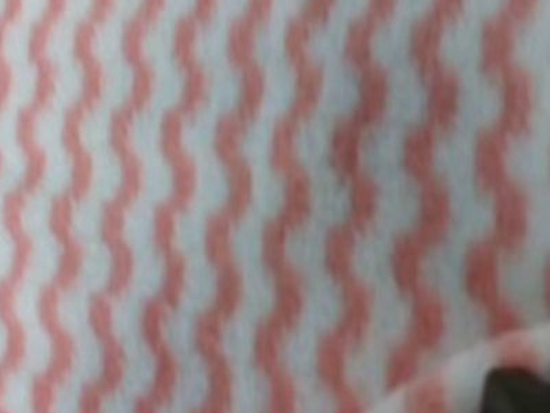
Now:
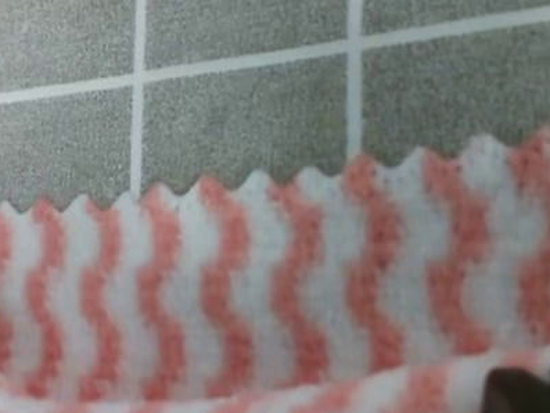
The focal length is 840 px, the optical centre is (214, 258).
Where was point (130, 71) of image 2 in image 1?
out of view
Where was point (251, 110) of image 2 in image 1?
out of view
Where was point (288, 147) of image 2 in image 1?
out of view
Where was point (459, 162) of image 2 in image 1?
out of view
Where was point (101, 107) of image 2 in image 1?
out of view
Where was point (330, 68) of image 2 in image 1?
out of view
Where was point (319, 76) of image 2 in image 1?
out of view
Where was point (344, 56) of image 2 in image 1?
out of view
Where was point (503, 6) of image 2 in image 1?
out of view
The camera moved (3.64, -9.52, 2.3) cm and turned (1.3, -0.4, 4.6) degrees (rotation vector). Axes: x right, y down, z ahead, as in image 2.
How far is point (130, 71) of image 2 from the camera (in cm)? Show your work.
Match in image 1: out of view, so can't triangulate
Estimated depth ≈ 18.8 cm
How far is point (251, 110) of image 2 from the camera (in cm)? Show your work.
Match in image 1: out of view, so can't triangulate
Estimated depth ≈ 17.3 cm
